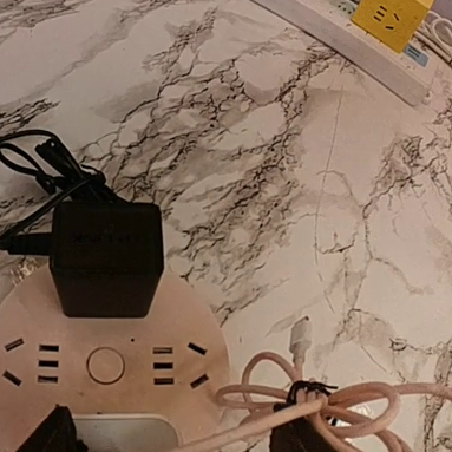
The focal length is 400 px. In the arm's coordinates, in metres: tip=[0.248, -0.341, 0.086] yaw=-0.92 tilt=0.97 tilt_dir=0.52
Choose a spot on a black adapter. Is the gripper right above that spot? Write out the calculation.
Black adapter: pixel (106, 246)
Spot straight below the gripper: (168, 427)
Offset right in the picture: about -0.019 m
Offset up in the picture: about 0.052 m
Picture right, in the arm's axes = (cos(yaw), sin(yaw)) = (cos(-0.92), sin(-0.92)) = (0.606, -0.796)
Picture up, in the arm's axes = (-sin(yaw), cos(yaw)) = (0.796, 0.606)
Move = offset right * picture right + offset up * picture up = -0.019 * (0.606, -0.796) + 0.052 * (0.796, 0.606) = (0.030, 0.047) m
Goal = tip + move = (0.248, -0.341) + (0.030, 0.047) = (0.278, -0.294) m
Length of the move = sqrt(0.030^2 + 0.047^2) = 0.056 m
Lined up (within 0.02 m)? 0.056 >= 0.02, so no
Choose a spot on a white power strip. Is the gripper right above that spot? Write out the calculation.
White power strip: pixel (313, 7)
Spot straight below the gripper: (168, 427)
Offset right in the picture: about 0.152 m
Offset up in the picture: about 0.342 m
Picture right, in the arm's axes = (cos(yaw), sin(yaw)) = (cos(-0.92), sin(-0.92)) = (0.606, -0.796)
Picture up, in the arm's axes = (-sin(yaw), cos(yaw)) = (0.796, 0.606)
Move = offset right * picture right + offset up * picture up = 0.152 * (0.606, -0.796) + 0.342 * (0.796, 0.606) = (0.364, 0.086) m
Goal = tip + move = (0.248, -0.341) + (0.364, 0.086) = (0.612, -0.255) m
Length of the move = sqrt(0.364^2 + 0.086^2) = 0.374 m
Lined up (within 0.02 m)? 0.374 >= 0.02, so no
